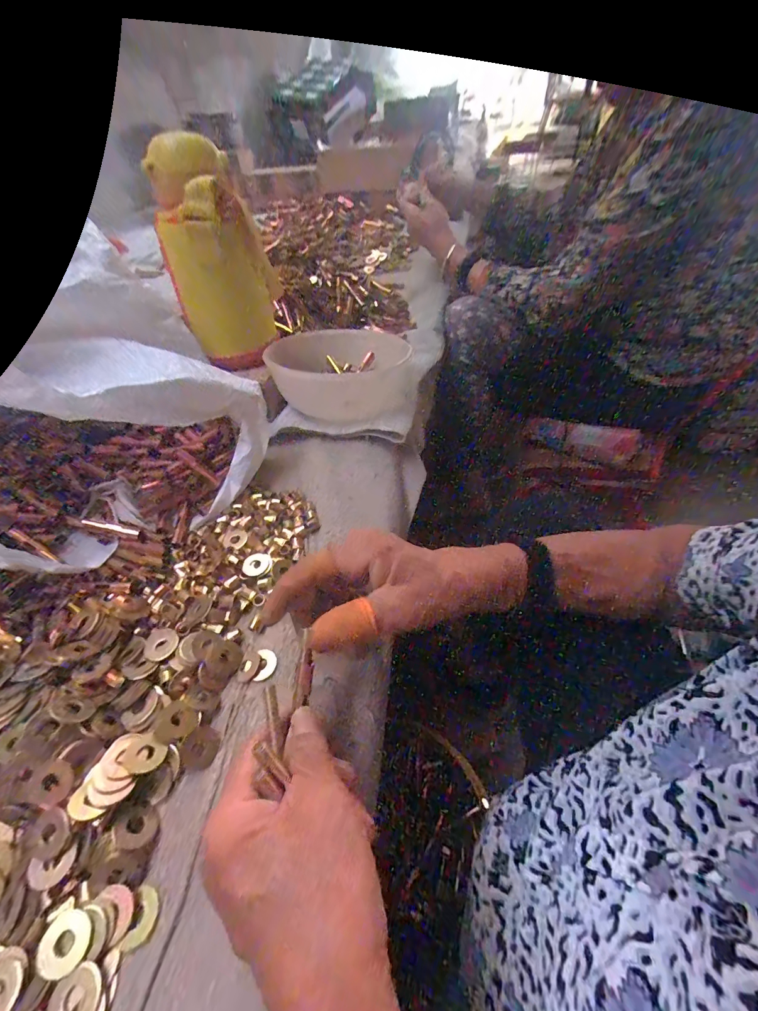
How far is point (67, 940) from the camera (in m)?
0.168
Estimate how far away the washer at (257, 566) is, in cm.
30.1
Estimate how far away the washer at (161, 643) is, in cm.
25.6
